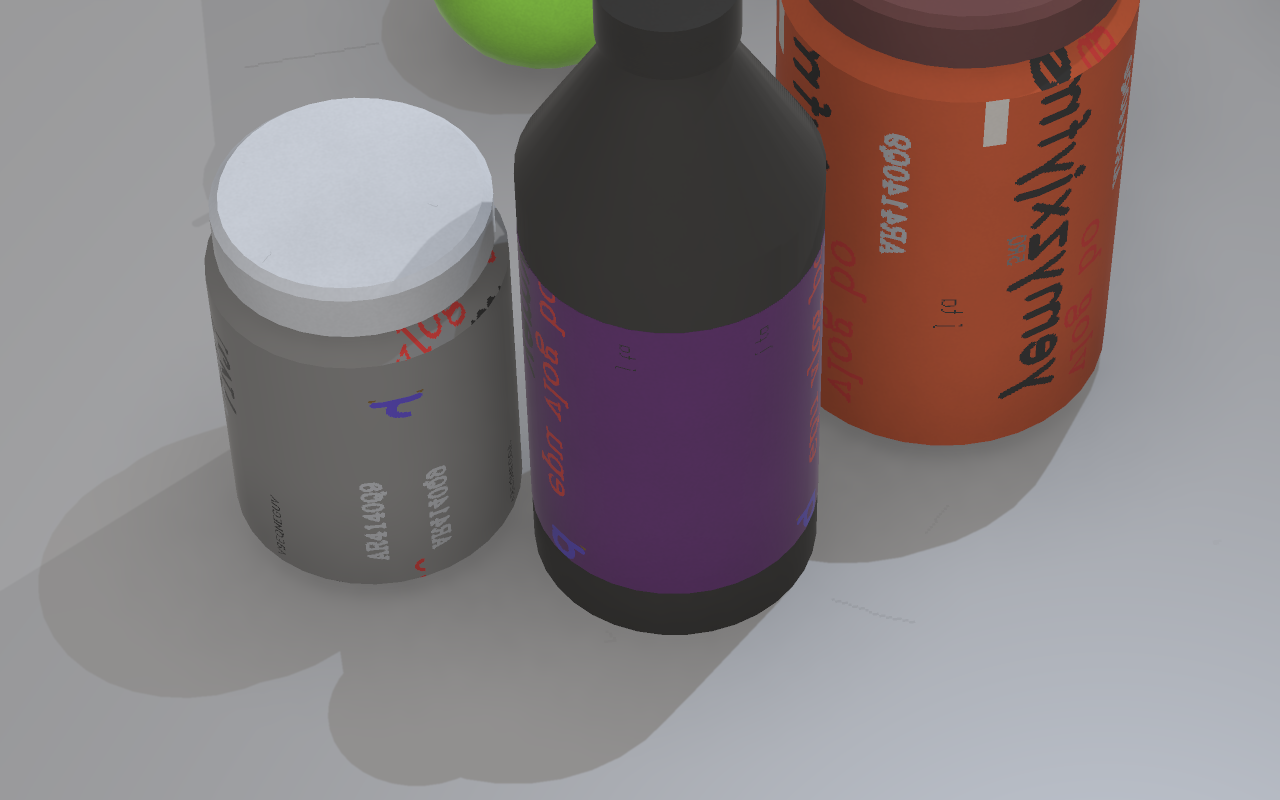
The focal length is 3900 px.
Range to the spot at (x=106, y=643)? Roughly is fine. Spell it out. eighty-eight centimetres
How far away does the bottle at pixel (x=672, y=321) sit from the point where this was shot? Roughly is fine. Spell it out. eighty centimetres
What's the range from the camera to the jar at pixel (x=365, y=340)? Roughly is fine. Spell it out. eighty-three centimetres
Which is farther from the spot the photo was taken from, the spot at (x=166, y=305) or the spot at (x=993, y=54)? the spot at (x=166, y=305)
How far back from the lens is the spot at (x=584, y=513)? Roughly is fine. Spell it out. eighty-six centimetres
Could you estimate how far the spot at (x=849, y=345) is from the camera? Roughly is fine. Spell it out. eighty-nine centimetres
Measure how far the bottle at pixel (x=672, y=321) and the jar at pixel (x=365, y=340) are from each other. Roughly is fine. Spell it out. seven centimetres
